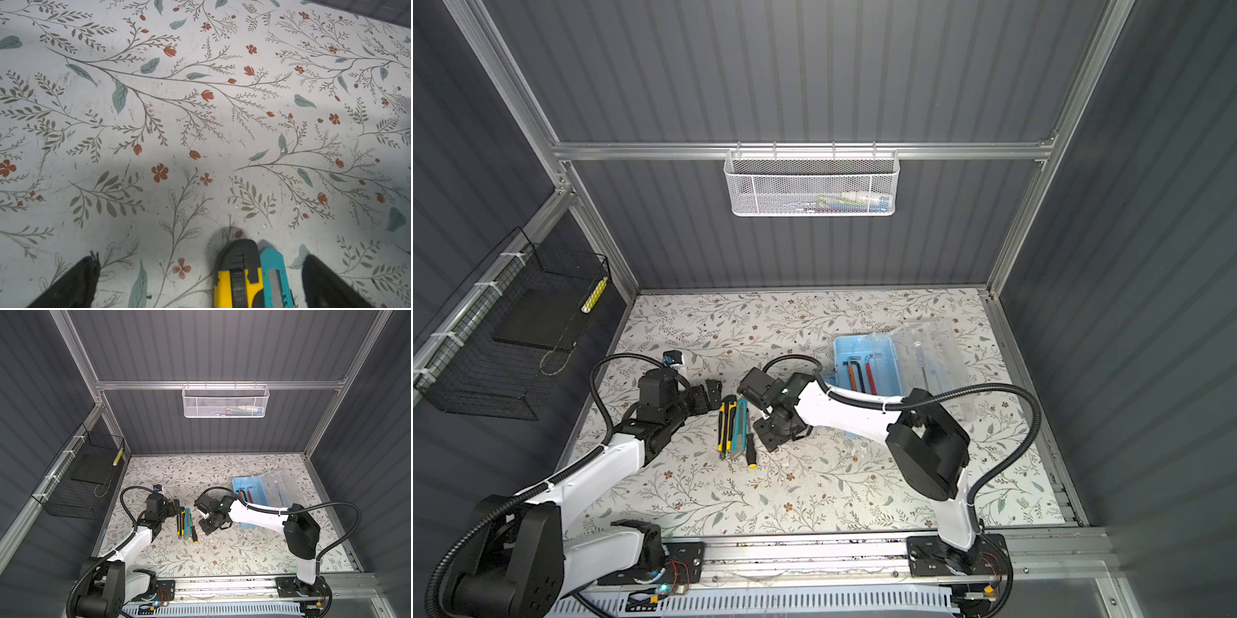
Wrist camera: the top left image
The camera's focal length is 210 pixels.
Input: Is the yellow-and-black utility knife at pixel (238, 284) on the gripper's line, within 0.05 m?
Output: nope
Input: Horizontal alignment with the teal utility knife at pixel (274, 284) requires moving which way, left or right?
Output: right
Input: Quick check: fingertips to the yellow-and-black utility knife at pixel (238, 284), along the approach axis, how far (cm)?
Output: ~3.9 cm
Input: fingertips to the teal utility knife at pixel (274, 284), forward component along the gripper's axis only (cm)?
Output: ~5.1 cm
